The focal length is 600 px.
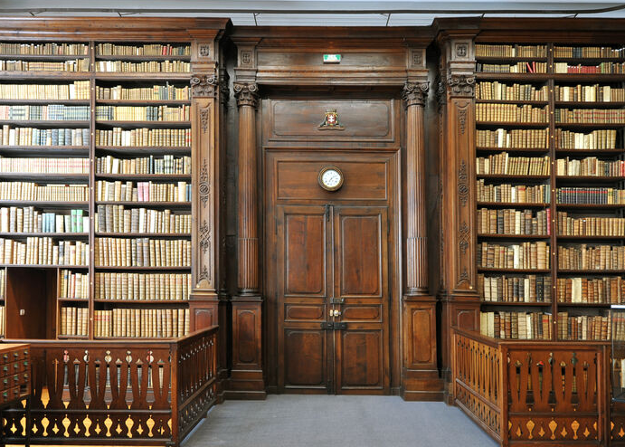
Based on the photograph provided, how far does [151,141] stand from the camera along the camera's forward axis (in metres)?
6.42

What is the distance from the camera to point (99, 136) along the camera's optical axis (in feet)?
21.0

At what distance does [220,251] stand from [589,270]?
3.93 m

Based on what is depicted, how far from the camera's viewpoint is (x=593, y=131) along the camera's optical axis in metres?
6.47

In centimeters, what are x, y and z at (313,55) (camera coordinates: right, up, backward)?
(1, 185, -660)

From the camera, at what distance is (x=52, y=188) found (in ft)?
21.0

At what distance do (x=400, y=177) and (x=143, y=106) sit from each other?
2.95 m

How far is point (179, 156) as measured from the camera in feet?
21.8

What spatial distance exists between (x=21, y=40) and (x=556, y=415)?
630 cm

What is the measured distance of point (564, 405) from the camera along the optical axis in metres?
4.38

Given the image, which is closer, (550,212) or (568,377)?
(568,377)

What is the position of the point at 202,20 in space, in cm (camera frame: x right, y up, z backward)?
(-115, 211, -622)

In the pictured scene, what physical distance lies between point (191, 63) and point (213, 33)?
0.39 meters

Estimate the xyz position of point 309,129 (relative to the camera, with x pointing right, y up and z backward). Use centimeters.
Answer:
(-3, 106, -679)

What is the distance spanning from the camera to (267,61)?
6.58 meters

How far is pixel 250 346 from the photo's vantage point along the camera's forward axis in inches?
249

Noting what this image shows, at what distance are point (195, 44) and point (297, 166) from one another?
1706 mm

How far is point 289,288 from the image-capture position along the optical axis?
22.0 ft

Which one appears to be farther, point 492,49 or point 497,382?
point 492,49

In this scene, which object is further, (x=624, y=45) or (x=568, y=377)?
(x=624, y=45)

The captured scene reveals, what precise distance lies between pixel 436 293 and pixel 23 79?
5055 millimetres
